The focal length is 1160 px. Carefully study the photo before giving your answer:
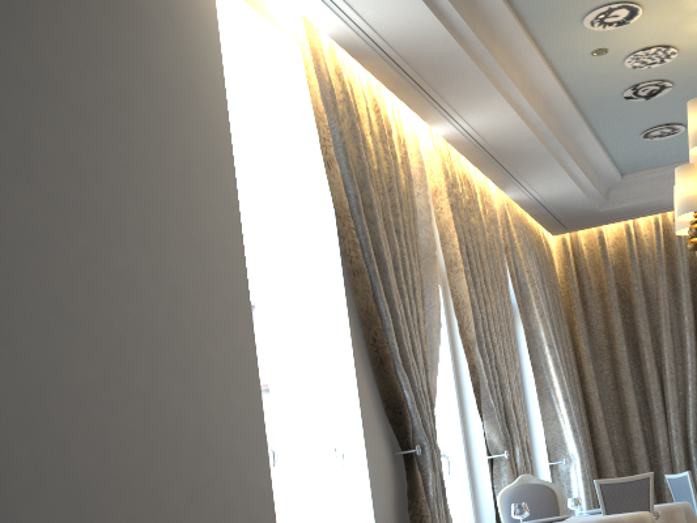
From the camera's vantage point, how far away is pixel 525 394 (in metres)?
12.2

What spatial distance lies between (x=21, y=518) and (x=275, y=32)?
4.06m

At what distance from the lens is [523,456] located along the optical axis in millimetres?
9951

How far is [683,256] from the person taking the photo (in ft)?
42.4

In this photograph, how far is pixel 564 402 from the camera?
11729mm

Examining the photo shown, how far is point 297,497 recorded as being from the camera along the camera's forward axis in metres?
7.33

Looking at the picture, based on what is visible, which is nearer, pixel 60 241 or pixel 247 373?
pixel 60 241

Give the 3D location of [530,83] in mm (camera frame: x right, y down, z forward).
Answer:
(1437, -1404, 9181)

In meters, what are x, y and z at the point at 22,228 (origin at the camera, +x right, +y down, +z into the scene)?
(-1.21, -0.12, 4.46)

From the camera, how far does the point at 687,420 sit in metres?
12.6

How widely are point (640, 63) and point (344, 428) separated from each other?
4011mm

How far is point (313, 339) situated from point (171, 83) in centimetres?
222

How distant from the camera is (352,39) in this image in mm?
7580

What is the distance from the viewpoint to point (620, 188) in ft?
41.0

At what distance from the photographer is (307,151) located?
7.71 meters

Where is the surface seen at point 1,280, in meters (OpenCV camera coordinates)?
(-1.24, 0.07, 4.28)

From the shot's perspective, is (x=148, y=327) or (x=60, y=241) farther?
(x=148, y=327)

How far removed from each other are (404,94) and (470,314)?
200 cm

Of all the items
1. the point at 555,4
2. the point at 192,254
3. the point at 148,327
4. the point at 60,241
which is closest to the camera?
the point at 60,241

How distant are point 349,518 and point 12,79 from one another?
12.0ft

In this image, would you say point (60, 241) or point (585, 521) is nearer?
point (60, 241)

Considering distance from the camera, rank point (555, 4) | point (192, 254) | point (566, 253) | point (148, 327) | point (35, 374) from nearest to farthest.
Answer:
point (35, 374) < point (148, 327) < point (192, 254) < point (555, 4) < point (566, 253)

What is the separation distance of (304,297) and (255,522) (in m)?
2.16
